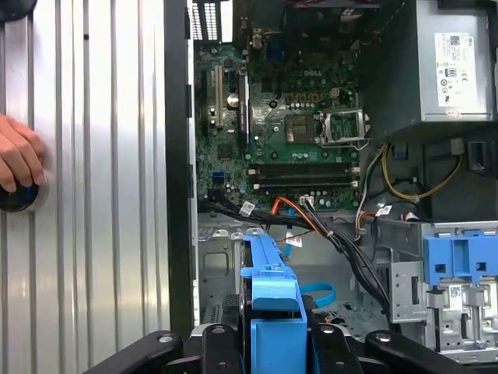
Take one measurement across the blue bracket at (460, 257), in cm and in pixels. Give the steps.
Physical span ≈ 4.1 cm
Opposite edges: (459, 235), (462, 277)
Span in pixels = sqrt((462 - 459)^2 + (277 - 235)^2) = 42 px
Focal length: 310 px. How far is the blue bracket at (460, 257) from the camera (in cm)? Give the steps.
Distance = focal length * physical span / span in pixels = 310 * 4.1 / 42 = 30.3 cm
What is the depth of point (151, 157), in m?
0.457
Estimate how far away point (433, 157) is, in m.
0.452
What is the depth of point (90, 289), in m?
0.447
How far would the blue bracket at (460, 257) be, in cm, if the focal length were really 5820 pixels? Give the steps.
Distance = focal length * physical span / span in pixels = 5820 * 4.1 / 42 = 568.1 cm
